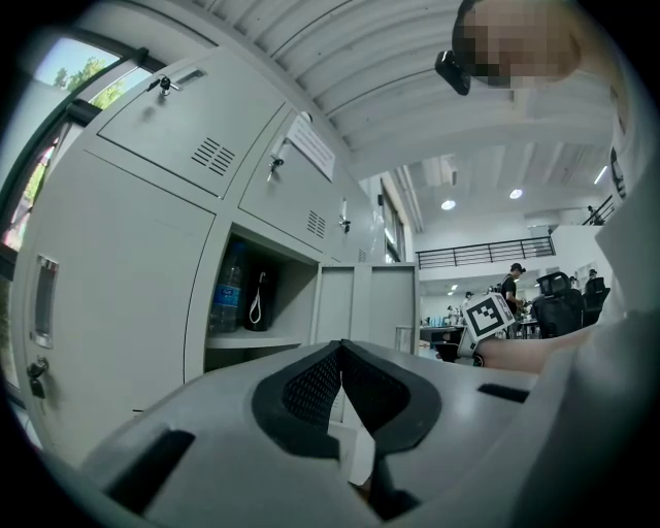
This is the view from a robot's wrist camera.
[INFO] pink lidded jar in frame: 0
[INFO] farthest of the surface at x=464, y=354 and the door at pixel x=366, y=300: the door at pixel x=366, y=300
